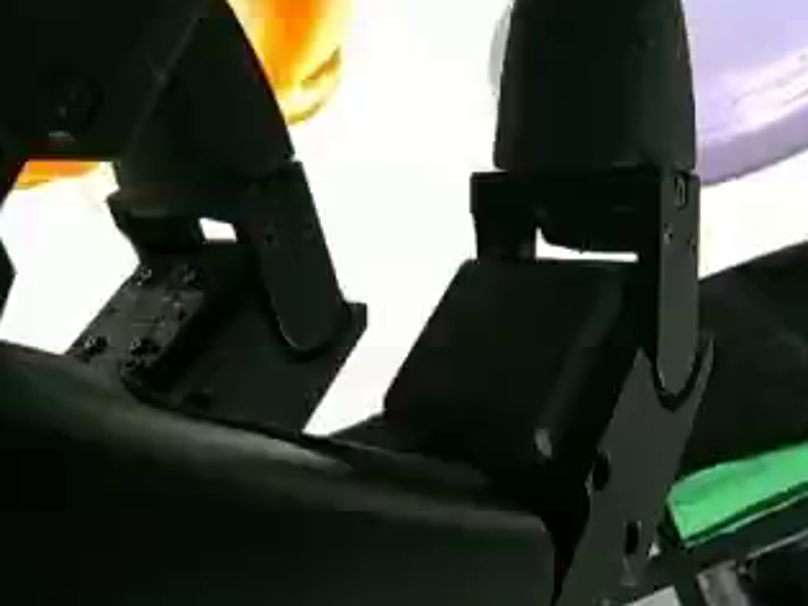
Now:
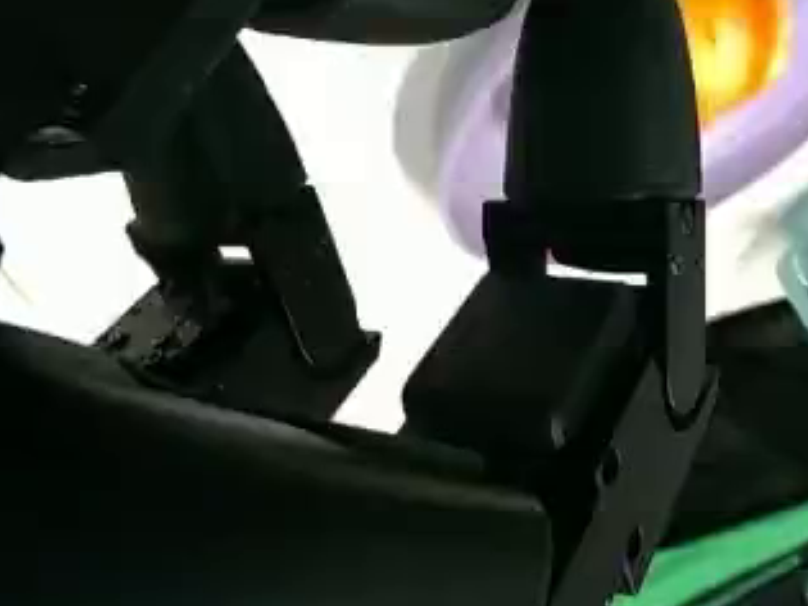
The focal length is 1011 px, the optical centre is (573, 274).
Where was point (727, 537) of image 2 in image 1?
[791, 452]
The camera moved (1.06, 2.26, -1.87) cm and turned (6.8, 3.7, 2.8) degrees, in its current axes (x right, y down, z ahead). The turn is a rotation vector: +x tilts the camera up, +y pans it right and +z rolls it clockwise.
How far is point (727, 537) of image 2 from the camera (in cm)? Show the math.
In image 1: (791, 452)
Lens distortion: small
Without the rotation = (791, 452) rotated by (-6.8, -3.7, -2.8) degrees = (740, 566)
Shift in y = 566 - 537 = 29 px
Pixels from centre = 566 - 274 = 292 px
Depth = (focal length * move down - pixels from centre * move ahead) / shift = (1011 * 2.26 - 292 * (-1.87)) / 29 = (2284.86 - (-546.04)) / 29 = 2830.9 / 29 = 97.6 cm
